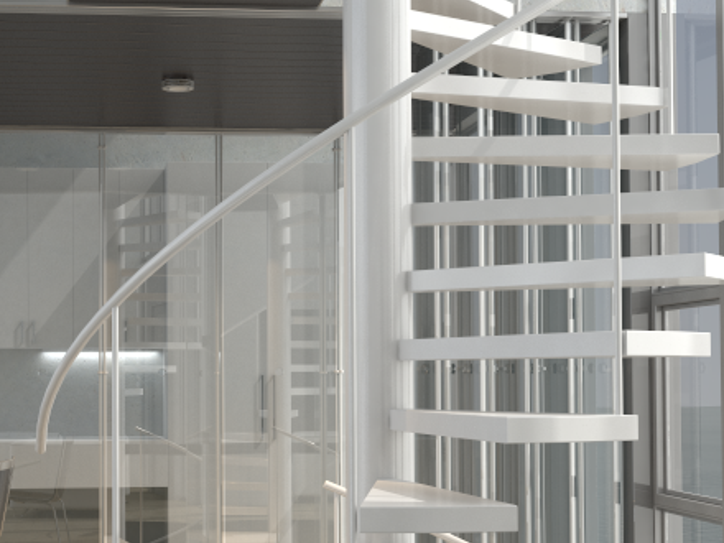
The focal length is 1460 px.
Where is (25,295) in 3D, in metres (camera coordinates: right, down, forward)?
(-1.87, 0.13, 8.02)

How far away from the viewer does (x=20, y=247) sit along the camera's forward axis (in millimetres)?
8034

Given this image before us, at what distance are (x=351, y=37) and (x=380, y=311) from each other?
81cm

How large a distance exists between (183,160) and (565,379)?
3240mm

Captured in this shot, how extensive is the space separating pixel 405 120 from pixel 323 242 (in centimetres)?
404

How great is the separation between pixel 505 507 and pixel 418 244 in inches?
103

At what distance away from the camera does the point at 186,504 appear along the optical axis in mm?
8102

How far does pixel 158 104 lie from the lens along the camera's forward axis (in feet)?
24.5

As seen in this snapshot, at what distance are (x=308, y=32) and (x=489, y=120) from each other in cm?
85

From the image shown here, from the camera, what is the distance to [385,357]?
4.21 m

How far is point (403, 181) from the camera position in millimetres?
4280

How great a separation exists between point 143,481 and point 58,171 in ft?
5.89

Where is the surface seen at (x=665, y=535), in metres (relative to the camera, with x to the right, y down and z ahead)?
(1.16, 1.01, 5.66)

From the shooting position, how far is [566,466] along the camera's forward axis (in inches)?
225

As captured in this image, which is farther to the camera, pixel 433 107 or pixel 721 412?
pixel 433 107

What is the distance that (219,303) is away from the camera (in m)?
8.23

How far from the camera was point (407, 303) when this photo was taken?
14.0ft

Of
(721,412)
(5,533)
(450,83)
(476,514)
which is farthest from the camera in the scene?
(5,533)

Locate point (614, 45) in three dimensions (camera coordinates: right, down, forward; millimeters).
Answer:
(592, -532, 3541)

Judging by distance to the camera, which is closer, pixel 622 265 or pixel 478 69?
pixel 622 265

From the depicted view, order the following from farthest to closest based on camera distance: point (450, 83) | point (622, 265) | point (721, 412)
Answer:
point (721, 412), point (450, 83), point (622, 265)

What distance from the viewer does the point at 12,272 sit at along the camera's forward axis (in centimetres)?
802

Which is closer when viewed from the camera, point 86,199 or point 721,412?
point 721,412
